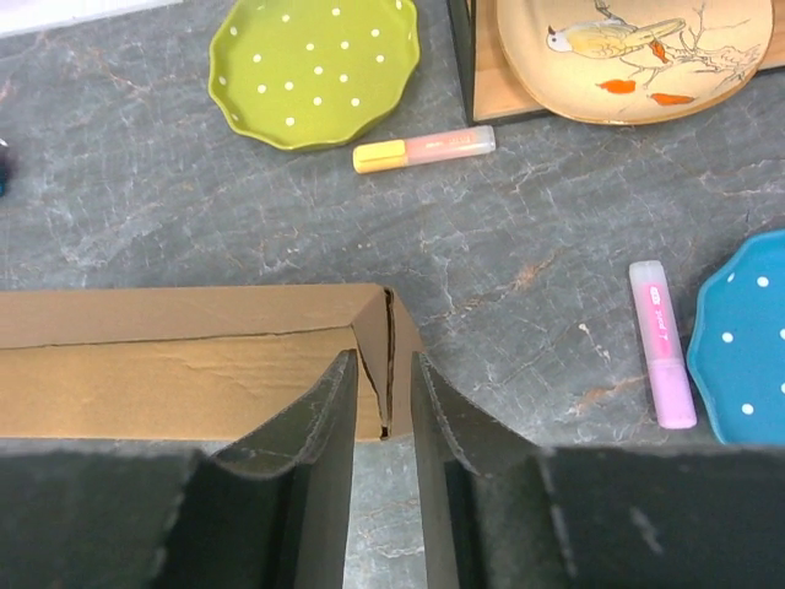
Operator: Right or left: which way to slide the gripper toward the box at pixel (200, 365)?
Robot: left
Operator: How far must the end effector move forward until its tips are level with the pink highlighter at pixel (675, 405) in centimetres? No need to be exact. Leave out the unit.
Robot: 7
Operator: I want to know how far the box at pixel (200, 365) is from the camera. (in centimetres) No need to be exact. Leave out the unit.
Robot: 20
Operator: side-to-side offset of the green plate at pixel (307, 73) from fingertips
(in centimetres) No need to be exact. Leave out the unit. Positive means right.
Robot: -7
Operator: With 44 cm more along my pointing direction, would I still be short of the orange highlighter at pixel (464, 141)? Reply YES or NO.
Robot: NO
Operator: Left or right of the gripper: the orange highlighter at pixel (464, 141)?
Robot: right
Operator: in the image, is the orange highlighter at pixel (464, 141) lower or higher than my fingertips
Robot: higher
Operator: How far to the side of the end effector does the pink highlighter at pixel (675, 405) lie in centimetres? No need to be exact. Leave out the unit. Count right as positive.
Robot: +19
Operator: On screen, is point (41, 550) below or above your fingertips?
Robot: below
